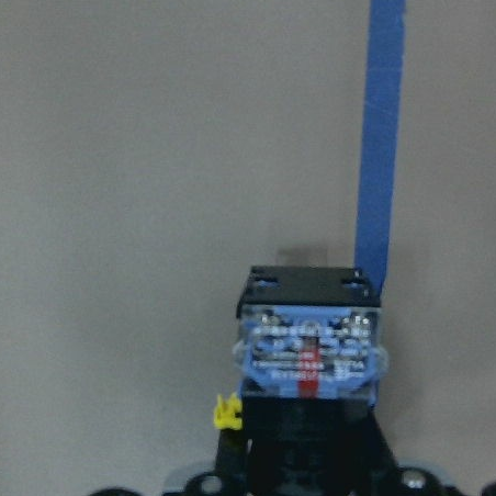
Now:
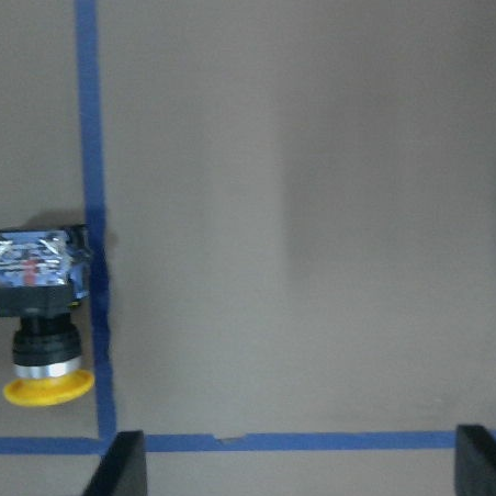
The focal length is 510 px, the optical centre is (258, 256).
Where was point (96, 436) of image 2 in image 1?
out of view
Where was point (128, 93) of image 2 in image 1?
[453, 73]
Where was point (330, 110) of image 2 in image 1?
out of view
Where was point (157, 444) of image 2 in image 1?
out of view
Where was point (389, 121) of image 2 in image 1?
out of view
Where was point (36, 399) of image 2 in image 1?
out of view
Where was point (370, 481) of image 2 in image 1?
out of view
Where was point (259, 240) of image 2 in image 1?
out of view
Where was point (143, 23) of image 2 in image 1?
out of view
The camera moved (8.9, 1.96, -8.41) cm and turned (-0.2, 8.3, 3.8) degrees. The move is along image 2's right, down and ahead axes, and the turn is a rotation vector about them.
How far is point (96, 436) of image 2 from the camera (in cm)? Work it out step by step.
In image 1: out of view, so can't triangulate
Estimated depth ≈ 26.2 cm
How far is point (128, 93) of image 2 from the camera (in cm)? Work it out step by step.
In image 1: (453, 73)
Lens distortion: small
Corrected for the turn = (453, 73) rotated by (0.2, -8.3, -3.8) degrees = (361, 69)
Parallax in x = 361 - 128 = 233 px
Pixels from centre = 361 - 258 = 103 px
Depth = (focal length × move right - pixels from centre × move ahead) / parallax = (510 × 8.9 - 103 × (-8.41)) / 233 = (4539 - (-866.23)) / 233 = 5405.23 / 233 = 23.2 cm
